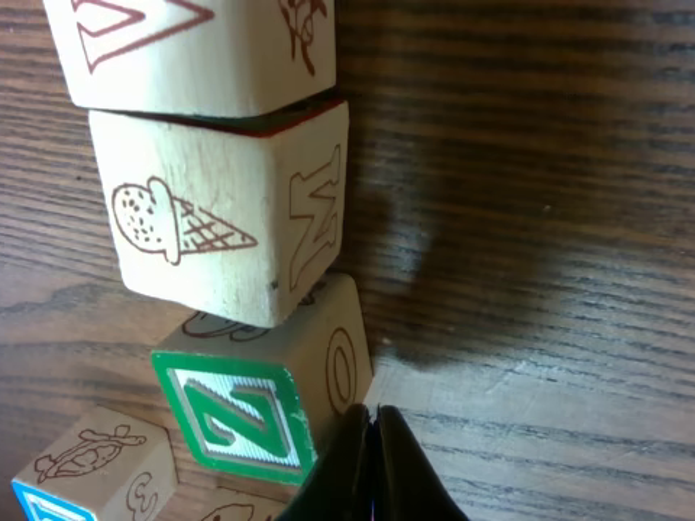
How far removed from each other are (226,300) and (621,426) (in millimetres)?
83

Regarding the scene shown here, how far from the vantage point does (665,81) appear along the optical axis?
0.214 ft

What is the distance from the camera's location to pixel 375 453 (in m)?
0.079

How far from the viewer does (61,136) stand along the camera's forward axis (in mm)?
112

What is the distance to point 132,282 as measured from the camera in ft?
0.262

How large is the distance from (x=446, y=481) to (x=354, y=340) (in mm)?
51

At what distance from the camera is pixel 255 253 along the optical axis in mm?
68

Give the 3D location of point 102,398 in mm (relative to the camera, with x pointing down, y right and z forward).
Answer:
(46, -81, 159)

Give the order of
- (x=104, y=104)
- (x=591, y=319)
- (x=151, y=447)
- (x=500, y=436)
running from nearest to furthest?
(x=104, y=104) < (x=591, y=319) < (x=500, y=436) < (x=151, y=447)

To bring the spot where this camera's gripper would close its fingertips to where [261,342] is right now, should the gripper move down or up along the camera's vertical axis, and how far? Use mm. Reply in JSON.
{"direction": "up", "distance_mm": 21}

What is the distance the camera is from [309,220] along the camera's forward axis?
75mm

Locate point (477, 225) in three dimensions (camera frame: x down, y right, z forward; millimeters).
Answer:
(-7, 24, 85)

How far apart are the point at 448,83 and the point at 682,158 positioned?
0.038 m

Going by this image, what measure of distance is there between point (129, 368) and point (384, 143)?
10.9 centimetres

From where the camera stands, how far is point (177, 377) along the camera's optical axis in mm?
85

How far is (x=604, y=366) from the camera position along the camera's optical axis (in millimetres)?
89

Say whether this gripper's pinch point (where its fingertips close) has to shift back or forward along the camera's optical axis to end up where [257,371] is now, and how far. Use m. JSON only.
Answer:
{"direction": "back", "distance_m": 0.017}

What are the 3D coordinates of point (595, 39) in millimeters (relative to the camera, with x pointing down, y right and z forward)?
(-32, 36, 66)

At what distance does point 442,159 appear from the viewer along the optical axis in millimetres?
82

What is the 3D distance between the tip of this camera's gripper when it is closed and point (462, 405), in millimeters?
25

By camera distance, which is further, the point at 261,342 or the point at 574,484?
the point at 574,484

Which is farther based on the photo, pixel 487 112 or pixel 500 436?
pixel 500 436

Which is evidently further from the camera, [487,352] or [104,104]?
[487,352]

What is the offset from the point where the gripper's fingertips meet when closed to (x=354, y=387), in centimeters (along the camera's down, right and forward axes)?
(-0.8, -0.3, 0.4)

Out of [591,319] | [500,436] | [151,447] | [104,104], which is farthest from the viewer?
[151,447]

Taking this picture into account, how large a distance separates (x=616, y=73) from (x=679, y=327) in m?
0.046

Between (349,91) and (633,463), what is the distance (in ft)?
0.316
